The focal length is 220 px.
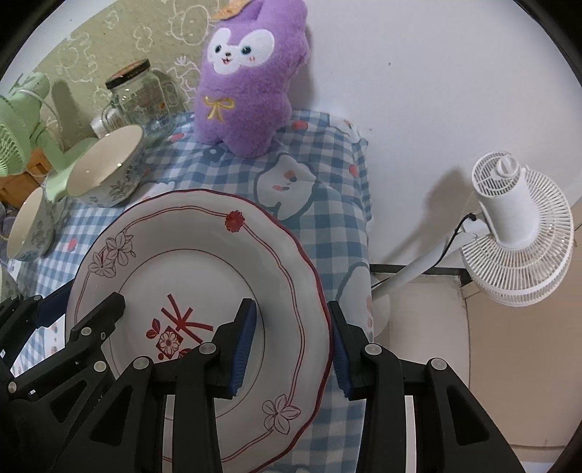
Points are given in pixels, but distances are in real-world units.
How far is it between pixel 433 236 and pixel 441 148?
0.384 meters

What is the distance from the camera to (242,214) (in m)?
0.126

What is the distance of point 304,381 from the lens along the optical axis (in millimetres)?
88

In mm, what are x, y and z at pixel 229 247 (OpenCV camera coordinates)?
(-36, -1, 132)

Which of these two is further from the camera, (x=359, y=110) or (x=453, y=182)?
(x=453, y=182)

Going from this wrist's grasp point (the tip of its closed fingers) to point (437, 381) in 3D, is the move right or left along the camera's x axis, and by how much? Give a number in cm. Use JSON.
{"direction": "right", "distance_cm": 4.9}

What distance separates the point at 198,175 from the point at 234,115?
8.3cm

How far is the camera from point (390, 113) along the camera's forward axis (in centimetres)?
30.1

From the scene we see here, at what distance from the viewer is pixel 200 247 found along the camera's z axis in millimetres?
138

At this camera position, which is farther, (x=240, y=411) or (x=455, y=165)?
(x=455, y=165)

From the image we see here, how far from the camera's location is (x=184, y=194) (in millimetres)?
132

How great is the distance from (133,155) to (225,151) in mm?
123

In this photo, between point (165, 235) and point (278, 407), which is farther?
point (165, 235)

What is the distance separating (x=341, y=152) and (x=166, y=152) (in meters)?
0.250

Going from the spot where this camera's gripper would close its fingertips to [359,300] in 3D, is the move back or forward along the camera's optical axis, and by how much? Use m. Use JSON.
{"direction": "forward", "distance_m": 0.054}

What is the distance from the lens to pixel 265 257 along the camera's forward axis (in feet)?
0.395

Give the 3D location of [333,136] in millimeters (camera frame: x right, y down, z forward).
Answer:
(62, -160, 283)

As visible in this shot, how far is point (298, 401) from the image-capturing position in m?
0.084

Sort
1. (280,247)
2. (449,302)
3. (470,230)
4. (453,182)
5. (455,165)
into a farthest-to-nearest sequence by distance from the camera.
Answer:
(449,302) > (453,182) > (455,165) > (470,230) > (280,247)

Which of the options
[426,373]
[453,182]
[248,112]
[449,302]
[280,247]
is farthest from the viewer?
[449,302]

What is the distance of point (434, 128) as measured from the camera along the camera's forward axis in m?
0.306

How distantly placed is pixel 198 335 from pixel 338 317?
8.3 centimetres

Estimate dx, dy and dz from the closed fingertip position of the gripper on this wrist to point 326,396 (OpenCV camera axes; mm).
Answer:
(29, 81, 22)

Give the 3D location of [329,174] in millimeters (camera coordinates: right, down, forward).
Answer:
(46, -87, 247)

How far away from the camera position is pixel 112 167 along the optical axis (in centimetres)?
22.4

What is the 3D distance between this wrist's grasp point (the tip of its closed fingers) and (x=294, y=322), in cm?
2.5

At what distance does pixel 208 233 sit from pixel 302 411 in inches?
4.42
